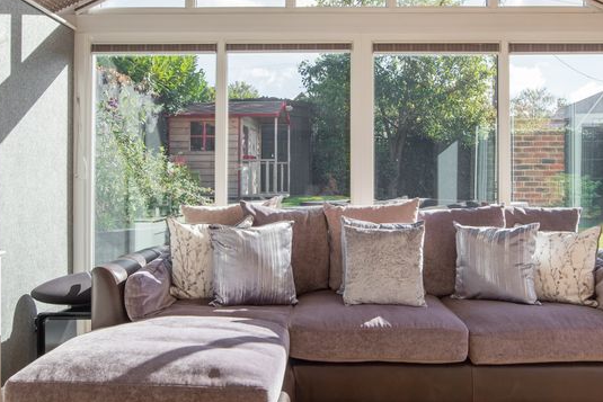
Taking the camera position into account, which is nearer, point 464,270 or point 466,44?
point 464,270

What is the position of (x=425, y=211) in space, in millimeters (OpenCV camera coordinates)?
(762, 57, 3700)

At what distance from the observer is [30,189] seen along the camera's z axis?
147 inches

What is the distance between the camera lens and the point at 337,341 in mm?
2894

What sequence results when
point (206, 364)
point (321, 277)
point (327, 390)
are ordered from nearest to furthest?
point (206, 364) < point (327, 390) < point (321, 277)

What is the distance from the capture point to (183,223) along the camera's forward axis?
136 inches

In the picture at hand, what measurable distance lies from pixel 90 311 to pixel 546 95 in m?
3.33

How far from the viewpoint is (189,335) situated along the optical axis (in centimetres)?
254

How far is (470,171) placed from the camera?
428 centimetres

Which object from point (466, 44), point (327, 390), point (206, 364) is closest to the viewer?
point (206, 364)

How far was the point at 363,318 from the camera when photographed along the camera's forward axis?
9.72 ft

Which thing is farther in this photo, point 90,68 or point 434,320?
point 90,68

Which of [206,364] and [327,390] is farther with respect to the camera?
[327,390]

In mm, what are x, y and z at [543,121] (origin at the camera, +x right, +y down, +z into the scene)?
(1738, -578, 4276)

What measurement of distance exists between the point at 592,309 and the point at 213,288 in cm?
197

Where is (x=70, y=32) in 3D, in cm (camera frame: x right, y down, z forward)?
(-164, -121, 431)

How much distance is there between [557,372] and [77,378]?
2117mm

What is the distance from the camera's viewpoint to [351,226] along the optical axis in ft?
11.0

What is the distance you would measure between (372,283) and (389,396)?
1.91 feet

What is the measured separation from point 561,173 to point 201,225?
2.58 meters

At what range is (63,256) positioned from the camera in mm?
4241

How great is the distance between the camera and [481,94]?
4285 millimetres

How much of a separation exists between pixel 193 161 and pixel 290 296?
155cm
